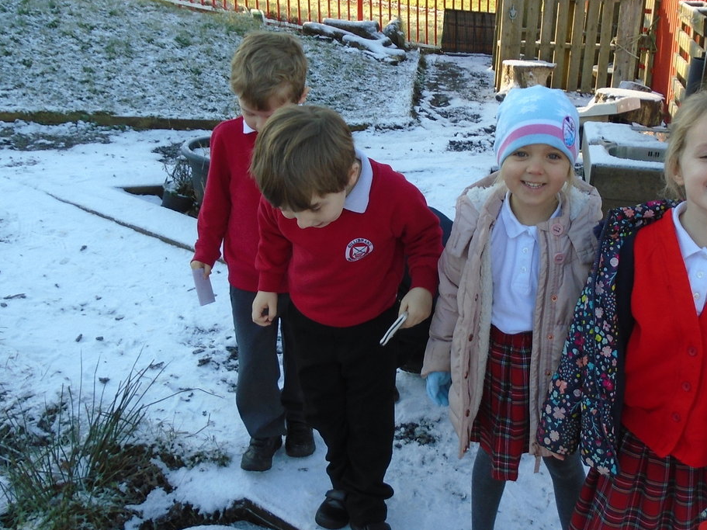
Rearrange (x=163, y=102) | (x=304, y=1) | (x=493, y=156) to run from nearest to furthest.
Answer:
(x=493, y=156) < (x=163, y=102) < (x=304, y=1)

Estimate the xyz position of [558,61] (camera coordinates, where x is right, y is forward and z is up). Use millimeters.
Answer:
(2645, 9569, 2626)

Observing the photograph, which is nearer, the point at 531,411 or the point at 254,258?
the point at 531,411

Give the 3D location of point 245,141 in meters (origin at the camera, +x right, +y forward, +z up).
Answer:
(-0.35, 2.53, 0.41)

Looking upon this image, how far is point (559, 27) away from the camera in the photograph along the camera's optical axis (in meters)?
9.34

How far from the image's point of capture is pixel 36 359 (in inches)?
137

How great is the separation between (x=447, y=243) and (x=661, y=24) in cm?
759

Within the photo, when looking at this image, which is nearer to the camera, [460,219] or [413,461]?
[460,219]

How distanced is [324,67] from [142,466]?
7782 millimetres

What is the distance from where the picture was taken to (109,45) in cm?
959

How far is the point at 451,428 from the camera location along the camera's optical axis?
2.98 m

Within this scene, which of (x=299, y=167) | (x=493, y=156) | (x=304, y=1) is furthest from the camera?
(x=304, y=1)

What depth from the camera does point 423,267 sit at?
218cm

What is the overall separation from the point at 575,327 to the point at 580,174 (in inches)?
109

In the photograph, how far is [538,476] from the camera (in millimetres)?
2730

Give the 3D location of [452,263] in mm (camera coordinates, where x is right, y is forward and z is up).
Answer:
(272, 2044, 4)

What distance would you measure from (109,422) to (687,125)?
2.07 metres

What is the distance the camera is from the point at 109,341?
3.67 metres

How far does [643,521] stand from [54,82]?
8140 mm

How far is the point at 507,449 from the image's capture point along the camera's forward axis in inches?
79.3

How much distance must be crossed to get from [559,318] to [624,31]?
8108 mm

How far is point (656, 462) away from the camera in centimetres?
173

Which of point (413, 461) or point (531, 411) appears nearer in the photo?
point (531, 411)
